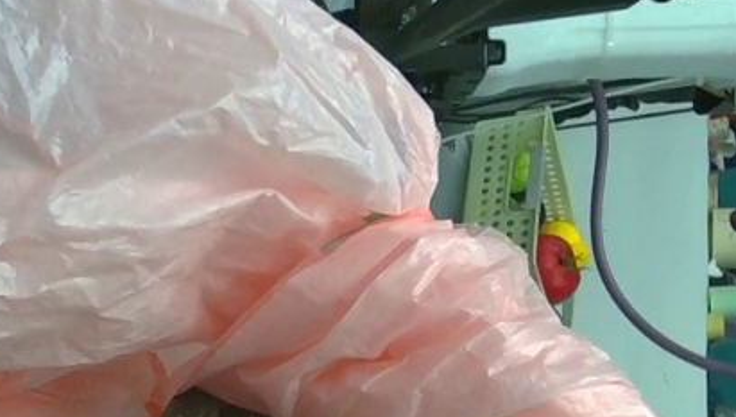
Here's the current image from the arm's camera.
Need depth of the point at (674, 296) from the camera. Round it. -> 268 centimeters.
Need depth of the point at (364, 303) from the camera. Round it. -> 12 centimeters.
Need depth of the point at (704, 272) from the camera. Round it. -> 271 centimeters.
